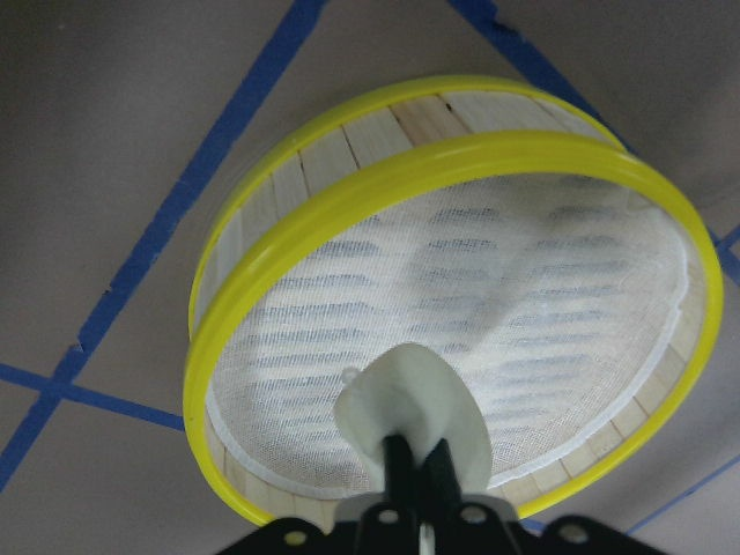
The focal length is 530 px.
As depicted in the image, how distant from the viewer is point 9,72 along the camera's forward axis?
0.17 meters

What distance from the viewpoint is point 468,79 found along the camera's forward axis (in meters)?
0.20

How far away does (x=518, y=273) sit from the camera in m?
0.23

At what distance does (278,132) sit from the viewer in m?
0.20

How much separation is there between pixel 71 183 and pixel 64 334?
0.07m

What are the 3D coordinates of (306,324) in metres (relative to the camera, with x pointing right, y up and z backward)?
(-0.028, -0.020, -0.218)

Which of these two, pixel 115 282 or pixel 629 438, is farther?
pixel 629 438

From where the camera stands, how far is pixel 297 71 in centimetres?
18.7

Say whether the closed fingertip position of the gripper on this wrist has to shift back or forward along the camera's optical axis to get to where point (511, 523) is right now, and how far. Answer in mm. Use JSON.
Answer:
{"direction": "back", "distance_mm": 43}

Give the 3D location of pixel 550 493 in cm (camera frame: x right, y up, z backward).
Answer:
(9.2, -11.4, -28.1)

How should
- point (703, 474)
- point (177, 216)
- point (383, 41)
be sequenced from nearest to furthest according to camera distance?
point (383, 41) < point (177, 216) < point (703, 474)

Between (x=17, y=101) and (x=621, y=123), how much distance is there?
0.23 m

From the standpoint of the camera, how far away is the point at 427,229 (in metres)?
0.20

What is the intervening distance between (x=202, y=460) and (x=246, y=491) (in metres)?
0.04

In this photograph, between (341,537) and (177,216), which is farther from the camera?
(177,216)

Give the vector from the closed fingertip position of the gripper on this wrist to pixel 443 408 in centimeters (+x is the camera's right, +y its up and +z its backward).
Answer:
(0.9, 1.8, -0.4)

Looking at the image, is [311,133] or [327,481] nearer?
[311,133]

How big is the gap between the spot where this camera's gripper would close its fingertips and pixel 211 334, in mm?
76

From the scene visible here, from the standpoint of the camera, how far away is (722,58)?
219mm

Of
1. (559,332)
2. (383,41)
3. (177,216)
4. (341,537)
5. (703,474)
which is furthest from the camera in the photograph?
(703,474)

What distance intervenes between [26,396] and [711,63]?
0.33 meters

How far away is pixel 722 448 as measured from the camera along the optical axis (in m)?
0.42

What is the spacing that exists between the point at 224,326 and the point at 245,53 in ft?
0.30

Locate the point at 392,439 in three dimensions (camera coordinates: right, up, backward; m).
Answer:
(0.005, -0.047, -0.155)

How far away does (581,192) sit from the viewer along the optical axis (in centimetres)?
20.8

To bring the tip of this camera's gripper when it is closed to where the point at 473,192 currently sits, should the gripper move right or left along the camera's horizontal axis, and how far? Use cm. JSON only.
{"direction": "right", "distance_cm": 2.5}
